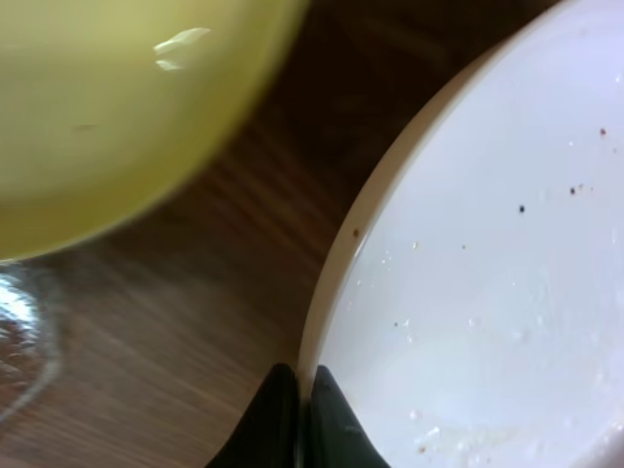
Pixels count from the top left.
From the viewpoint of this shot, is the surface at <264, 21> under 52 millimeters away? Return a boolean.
false
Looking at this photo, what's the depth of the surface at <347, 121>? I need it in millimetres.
~151 millimeters
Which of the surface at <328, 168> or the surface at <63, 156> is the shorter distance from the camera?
the surface at <63, 156>
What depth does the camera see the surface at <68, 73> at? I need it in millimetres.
~116 millimeters
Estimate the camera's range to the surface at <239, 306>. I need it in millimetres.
~167 millimeters
